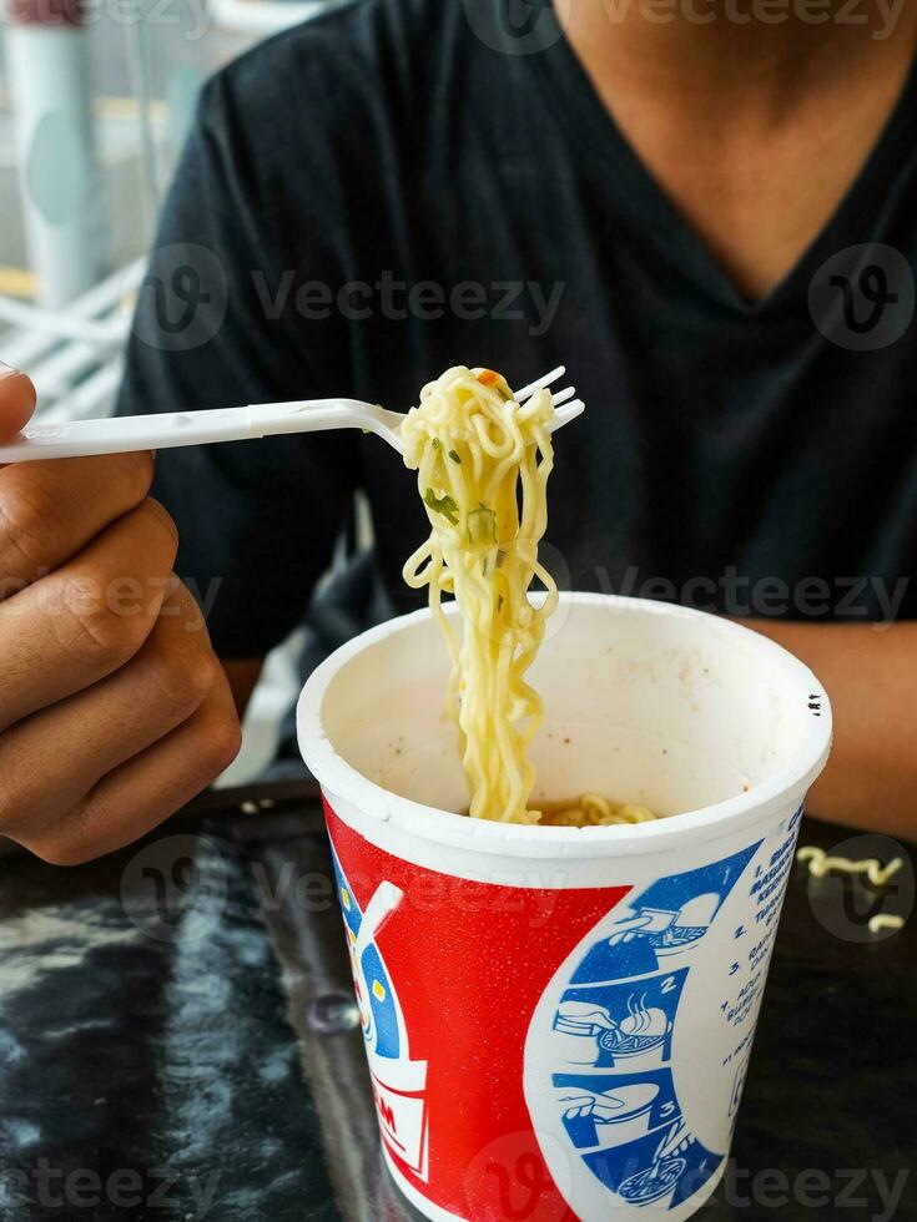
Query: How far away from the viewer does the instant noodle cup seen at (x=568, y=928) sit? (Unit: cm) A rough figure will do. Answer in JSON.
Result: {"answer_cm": 34}
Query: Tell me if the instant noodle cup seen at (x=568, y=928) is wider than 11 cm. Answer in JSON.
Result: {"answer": false}
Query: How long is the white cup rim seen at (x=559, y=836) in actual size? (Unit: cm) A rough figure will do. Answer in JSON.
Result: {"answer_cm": 9}
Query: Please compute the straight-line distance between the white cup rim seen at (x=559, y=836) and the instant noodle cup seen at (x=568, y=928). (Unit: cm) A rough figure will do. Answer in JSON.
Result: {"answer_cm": 2}
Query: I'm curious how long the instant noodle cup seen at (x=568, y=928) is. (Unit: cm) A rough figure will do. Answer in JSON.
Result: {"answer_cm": 12}
